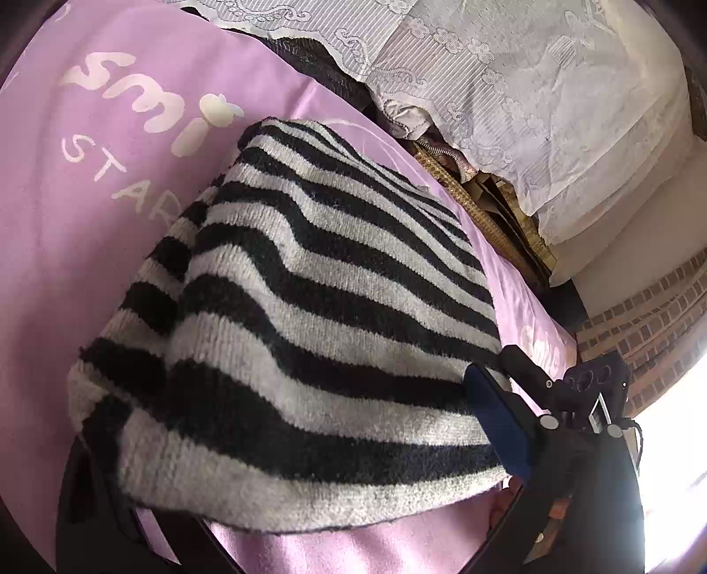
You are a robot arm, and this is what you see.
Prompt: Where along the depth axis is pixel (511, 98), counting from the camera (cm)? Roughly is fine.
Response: 33

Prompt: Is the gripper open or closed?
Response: The gripper looks open, with its jaws spread apart.

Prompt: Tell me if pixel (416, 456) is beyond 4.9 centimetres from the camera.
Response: Yes.

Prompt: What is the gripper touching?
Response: It appears to be touching a black and grey striped knit item.

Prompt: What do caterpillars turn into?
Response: Caterpillars turn into butterflies or moths.

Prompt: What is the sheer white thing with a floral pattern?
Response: A lace-like cloth

